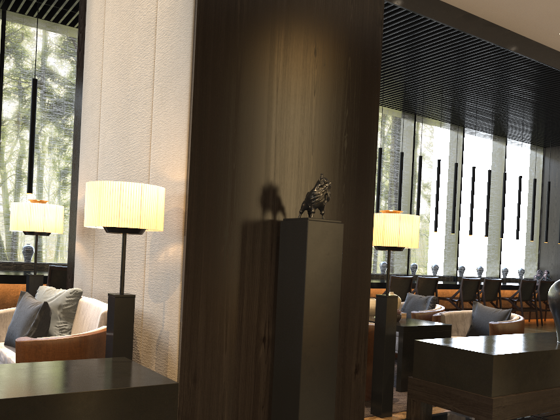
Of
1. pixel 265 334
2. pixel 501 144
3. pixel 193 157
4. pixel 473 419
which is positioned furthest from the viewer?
pixel 501 144

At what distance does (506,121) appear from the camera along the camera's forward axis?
1186 centimetres

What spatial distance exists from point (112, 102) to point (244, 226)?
1.57 metres

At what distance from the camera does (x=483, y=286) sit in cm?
963

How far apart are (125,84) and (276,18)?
1.15 meters

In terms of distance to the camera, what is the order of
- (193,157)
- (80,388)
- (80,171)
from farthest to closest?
(80,171) > (193,157) > (80,388)

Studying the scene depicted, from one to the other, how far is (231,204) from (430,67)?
6688 millimetres

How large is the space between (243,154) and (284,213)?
0.40 meters

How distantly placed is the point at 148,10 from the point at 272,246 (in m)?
1.62

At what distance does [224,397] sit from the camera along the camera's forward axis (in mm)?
2918

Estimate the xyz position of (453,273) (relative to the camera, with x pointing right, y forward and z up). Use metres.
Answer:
(3.68, 12.31, -1.36)

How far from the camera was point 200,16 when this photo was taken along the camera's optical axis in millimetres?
2939

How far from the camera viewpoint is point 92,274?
409 cm

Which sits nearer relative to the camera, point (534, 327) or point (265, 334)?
point (265, 334)

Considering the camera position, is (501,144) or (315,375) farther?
(501,144)

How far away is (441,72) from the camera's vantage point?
9.07 metres

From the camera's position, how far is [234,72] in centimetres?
304

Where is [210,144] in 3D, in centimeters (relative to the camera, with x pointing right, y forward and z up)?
(-35, 294, 33)

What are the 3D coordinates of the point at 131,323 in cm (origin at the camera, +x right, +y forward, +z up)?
(-72, 273, -55)

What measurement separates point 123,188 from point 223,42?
0.94 metres

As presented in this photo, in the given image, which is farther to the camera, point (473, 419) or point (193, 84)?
point (473, 419)

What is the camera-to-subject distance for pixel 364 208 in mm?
3535

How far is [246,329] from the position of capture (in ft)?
9.89
